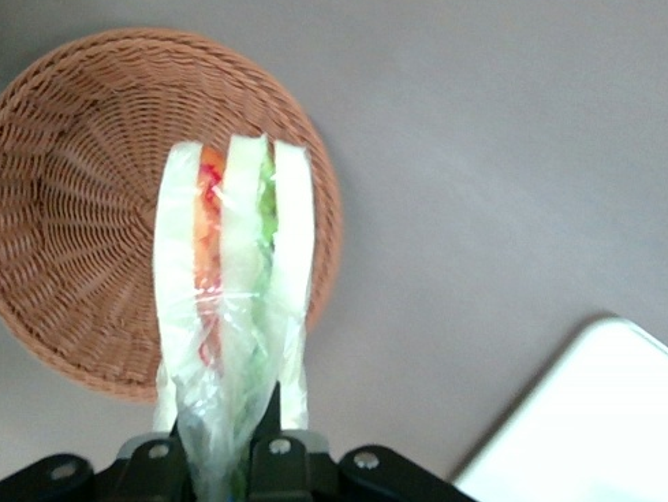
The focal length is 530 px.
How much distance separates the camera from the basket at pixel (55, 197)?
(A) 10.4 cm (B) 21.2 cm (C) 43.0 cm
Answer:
(C)
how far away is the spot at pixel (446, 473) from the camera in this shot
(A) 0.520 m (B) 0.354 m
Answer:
(A)
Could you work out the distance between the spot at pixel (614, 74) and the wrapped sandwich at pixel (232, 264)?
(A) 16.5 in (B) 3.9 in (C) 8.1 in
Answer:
(A)
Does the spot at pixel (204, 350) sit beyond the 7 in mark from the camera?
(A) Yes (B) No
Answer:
(B)
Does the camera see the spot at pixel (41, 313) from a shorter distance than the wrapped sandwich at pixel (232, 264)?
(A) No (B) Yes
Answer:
(A)
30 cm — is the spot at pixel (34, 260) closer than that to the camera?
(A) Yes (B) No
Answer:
(B)
